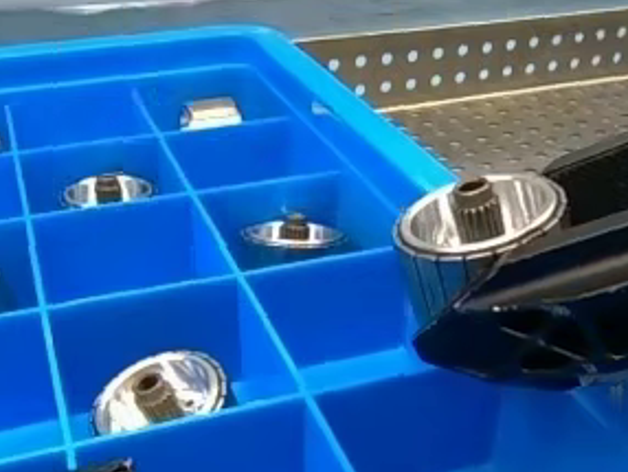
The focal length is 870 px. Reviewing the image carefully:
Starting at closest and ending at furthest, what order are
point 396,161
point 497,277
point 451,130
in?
point 497,277
point 396,161
point 451,130

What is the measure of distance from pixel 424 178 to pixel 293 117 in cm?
10.1

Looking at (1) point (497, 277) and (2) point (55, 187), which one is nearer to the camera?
(1) point (497, 277)

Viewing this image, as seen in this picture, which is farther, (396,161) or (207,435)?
(396,161)

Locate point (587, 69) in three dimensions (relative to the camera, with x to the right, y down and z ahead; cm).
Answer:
(17.5, -10.5, 56.4)

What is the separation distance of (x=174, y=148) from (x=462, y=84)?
0.256 meters

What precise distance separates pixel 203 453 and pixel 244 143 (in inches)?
6.82

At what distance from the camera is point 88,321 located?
0.227 m

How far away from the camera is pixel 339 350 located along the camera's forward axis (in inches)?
10.09

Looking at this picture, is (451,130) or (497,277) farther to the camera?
(451,130)

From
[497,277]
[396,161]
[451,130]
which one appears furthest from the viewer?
[451,130]

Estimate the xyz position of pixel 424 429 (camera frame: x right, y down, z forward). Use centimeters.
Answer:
(2.7, 4.7, 20.7)

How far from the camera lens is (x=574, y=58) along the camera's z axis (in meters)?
0.559

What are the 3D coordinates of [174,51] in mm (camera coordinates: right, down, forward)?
(-59, -77, 383)

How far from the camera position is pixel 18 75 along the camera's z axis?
35.7 cm

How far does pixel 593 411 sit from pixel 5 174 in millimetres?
218

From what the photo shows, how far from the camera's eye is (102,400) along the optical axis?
8.32 inches

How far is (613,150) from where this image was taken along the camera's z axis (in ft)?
0.593

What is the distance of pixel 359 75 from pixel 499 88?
98mm

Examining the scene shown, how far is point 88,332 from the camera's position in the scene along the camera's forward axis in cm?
22.7

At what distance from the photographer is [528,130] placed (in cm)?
48.5

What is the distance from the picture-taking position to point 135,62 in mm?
377

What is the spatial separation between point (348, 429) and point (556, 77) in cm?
41.4
